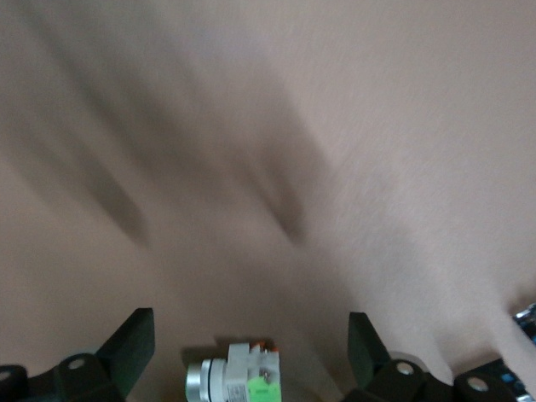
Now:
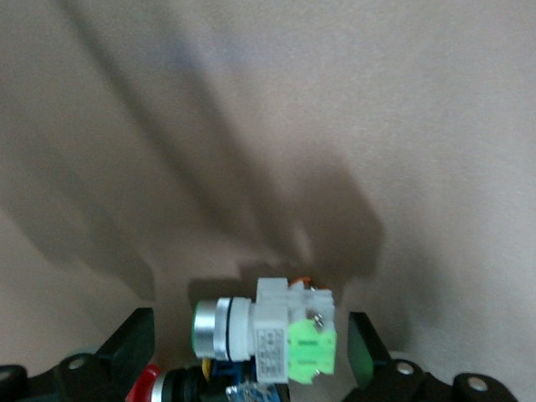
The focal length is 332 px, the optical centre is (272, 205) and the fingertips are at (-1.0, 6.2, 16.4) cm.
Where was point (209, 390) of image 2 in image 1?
out of view
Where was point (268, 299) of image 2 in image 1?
[234, 361]
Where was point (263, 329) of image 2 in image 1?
[231, 385]
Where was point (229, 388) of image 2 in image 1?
out of view
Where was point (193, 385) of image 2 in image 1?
out of view
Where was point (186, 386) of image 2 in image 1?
out of view
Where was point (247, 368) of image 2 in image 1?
out of view
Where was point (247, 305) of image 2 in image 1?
[222, 365]
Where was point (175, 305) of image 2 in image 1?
[173, 366]
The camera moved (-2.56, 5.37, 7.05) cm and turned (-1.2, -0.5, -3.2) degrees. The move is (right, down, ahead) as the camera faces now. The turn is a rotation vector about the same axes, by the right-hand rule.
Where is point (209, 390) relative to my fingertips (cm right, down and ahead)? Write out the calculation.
Match in image 1: out of view, so can't triangulate
Estimated depth ≈ 15.5 cm
Right of the camera = (x - centre x) × depth / focal length = (209 - 272) × 15.5 / 332 = -2.9 cm
Down from the camera = (y - centre y) × depth / focal length = (390 - 205) × 15.5 / 332 = 8.6 cm
From the fingertips = (right, down, depth) - fingertips = (-2.9, 8.6, 15.5) - (-1.0, 6.2, 16.4) = (-1.9, 2.4, -0.9) cm
Would the fingertips close on that exact spot? no
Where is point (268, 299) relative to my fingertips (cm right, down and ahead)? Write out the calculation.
Match in image 1: (234, 361)
Lens distortion: small
Corrected for the turn = (234, 361) rotated by (1.2, 0.5, 3.2) degrees = (229, 350)
Shift in y = 350 - 299 = 51 px
Pixels from centre = 350 - 205 = 145 px
Depth = (focal length × move down - pixels from centre × move ahead) / shift = (332 × 5.37 - 145 × 7.05) / 51 = (1782.84 - 1022.25) / 51 = 760.59 / 51 = 14.9 cm
Right of the camera = (x - centre x) × depth / focal length = (268 - 272) × 14.9 / 332 = -0.2 cm
Down from the camera = (y - centre y) × depth / focal length = (299 - 205) × 14.9 / 332 = 4.2 cm
From the fingertips = (right, down, depth) - fingertips = (-0.2, 4.2, 14.9) - (-1.0, 6.2, 16.4) = (0.8, -2.0, -1.5) cm
Would the fingertips close on that exact spot? no
